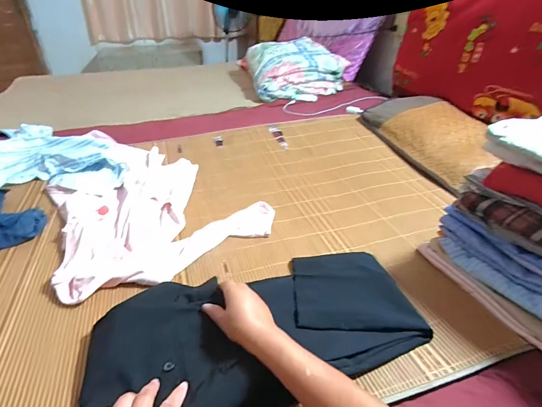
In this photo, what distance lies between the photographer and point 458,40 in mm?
1151

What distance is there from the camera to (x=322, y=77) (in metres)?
1.489

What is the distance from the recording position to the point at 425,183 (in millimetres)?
954

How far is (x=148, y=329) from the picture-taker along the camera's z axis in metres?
0.473

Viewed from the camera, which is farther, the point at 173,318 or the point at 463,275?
the point at 463,275

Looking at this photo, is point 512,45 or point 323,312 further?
point 512,45

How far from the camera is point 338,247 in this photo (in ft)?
2.355

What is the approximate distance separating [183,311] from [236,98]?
4.049 ft

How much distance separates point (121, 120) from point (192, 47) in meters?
1.311

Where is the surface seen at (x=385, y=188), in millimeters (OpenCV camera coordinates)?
(323, -43, 926)

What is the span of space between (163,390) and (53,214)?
1.848 ft

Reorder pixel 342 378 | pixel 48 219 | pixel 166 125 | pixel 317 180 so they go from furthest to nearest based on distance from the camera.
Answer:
pixel 166 125
pixel 317 180
pixel 48 219
pixel 342 378

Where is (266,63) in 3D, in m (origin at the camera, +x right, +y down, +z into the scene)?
(-0.025, -0.667, 1.502)

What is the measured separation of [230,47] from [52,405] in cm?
275.5

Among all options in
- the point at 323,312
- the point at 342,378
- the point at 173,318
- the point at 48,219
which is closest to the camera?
the point at 342,378

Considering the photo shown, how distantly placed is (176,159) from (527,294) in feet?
2.980

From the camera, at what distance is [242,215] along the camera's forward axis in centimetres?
75.4

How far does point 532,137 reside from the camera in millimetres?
540

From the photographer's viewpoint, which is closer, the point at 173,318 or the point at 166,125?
the point at 173,318

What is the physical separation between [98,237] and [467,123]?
114.7 centimetres

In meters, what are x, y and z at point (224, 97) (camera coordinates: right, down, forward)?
(-0.236, -0.526, 1.543)

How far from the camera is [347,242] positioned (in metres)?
0.731

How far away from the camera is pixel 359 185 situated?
3.077 feet
